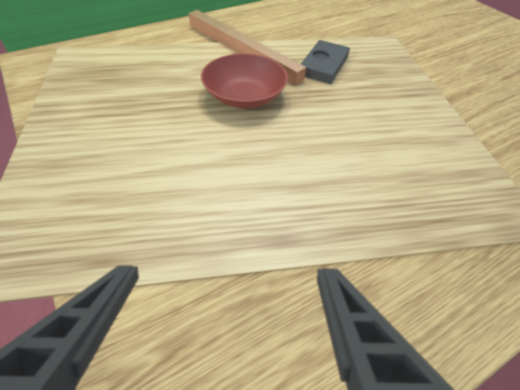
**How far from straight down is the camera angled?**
Approx. 40 deg.

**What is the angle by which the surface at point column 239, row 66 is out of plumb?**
Approx. 38 deg.

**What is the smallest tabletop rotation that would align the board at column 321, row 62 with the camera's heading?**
Approx. 23 deg.

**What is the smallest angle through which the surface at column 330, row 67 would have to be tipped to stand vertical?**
Approx. 90 deg.

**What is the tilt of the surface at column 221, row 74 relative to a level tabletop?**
Approx. 47 deg.

